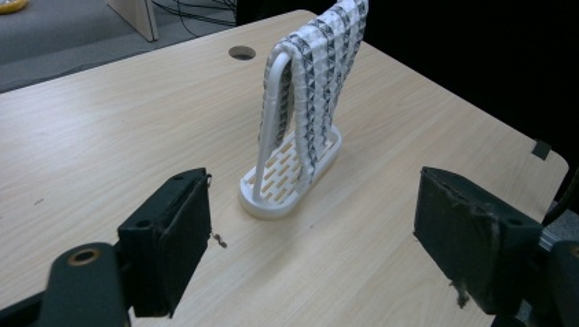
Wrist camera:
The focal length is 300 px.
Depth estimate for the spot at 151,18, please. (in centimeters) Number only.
161.2

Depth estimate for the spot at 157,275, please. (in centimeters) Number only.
6.6

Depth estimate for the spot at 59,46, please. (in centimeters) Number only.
154.1

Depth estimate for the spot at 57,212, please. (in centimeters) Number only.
30.3

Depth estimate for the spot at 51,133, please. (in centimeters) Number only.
36.6

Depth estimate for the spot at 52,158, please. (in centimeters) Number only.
34.3

